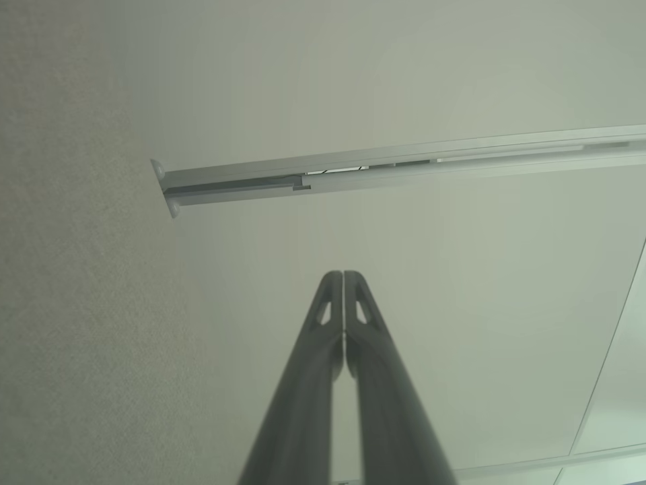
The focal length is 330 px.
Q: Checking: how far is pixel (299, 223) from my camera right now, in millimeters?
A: 693 mm.
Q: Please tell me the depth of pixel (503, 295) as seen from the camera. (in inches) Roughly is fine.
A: Depth: 31 in.
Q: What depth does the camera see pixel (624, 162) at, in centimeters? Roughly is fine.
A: About 66 cm from the camera.
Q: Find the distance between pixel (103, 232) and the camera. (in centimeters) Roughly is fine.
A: Depth: 25 cm.
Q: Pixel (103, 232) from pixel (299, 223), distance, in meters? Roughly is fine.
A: My estimate is 0.46 m.
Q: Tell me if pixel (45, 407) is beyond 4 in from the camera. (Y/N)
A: Y
